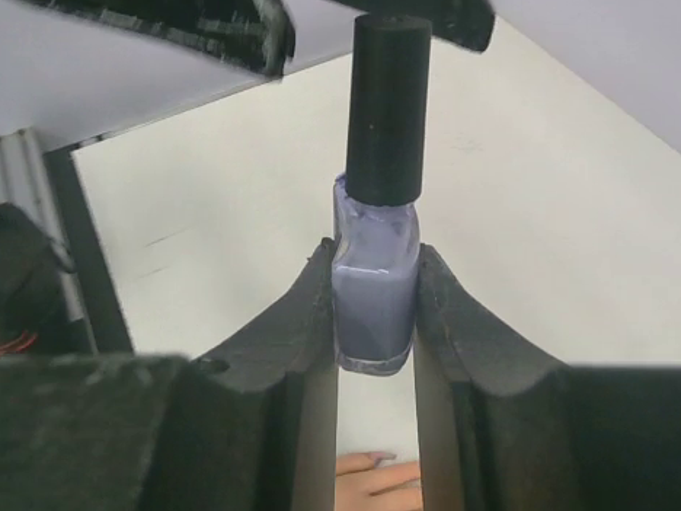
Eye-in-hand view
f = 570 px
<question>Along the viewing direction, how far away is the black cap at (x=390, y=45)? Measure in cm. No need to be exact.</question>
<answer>10 centimeters</answer>
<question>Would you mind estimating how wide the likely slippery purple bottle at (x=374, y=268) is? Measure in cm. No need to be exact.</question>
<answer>2 centimeters</answer>
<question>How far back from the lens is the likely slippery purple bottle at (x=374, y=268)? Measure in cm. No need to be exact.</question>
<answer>11 centimeters</answer>
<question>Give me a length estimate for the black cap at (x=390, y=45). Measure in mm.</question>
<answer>36 millimeters</answer>
